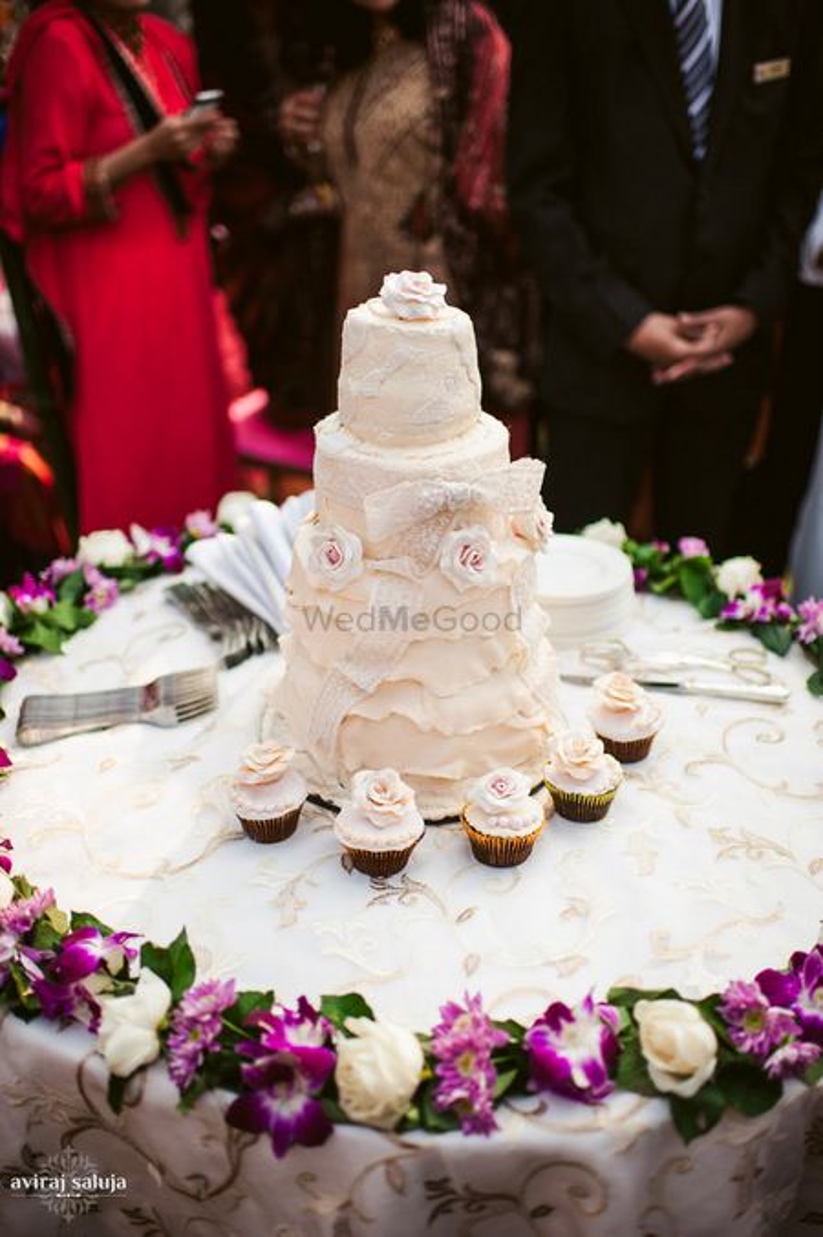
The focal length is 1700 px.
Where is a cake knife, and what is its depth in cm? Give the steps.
Pixel: (701, 687)
Edge pixels: (560, 676), (789, 696)
Span in pixels = √((789 - 560)² + (696 - 676)²) = 230 px
True span ≈ 19.0 cm
Distance = focal length × true span / span in pixels = 1700 × 19.0 / 230 = 140.4 cm
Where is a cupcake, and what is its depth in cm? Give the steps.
Pixel: (379, 822)
Edge pixels: (379, 769), (379, 875)
Span in pixels = 875 - 769 = 106 px
True span ≈ 7.5 cm
Distance = focal length × true span / span in pixels = 1700 × 7.5 / 106 = 120.3 cm
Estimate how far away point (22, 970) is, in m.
1.15
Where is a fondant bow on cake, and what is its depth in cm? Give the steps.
Pixel: (452, 500)
Edge pixels: (366, 518), (542, 480)
Span in pixels = √((542 - 366)² + (518 - 480)²) = 180 px
True span ≈ 12.8 cm
Distance = focal length × true span / span in pixels = 1700 × 12.8 / 180 = 120.9 cm
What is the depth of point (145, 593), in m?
1.61
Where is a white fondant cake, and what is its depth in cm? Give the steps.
Pixel: (416, 570)
Edge pixels: (412, 277), (430, 818)
Span in pixels = √((430 - 412)² + (818 - 277)²) = 541 px
True span ≈ 39.6 cm
Distance = focal length × true span / span in pixels = 1700 × 39.6 / 541 = 124.4 cm
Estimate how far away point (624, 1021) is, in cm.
110.6
